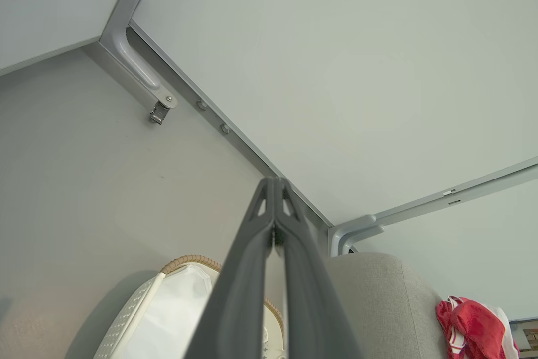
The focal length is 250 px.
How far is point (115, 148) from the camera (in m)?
0.475
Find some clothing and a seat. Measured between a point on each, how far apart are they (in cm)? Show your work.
Clothing: at (471, 329), depth ≈ 46.4 cm
Seat: at (381, 299), depth ≈ 52.2 cm
Gap across the image ≈ 16.4 cm
Depth gap = 52.2 − 46.4 = 5.8 cm
Distance = √(gap across the image² + depth gap²) = √(16.4² + 5.8²) = 17.4 cm
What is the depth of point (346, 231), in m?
0.893
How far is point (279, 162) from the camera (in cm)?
79.4
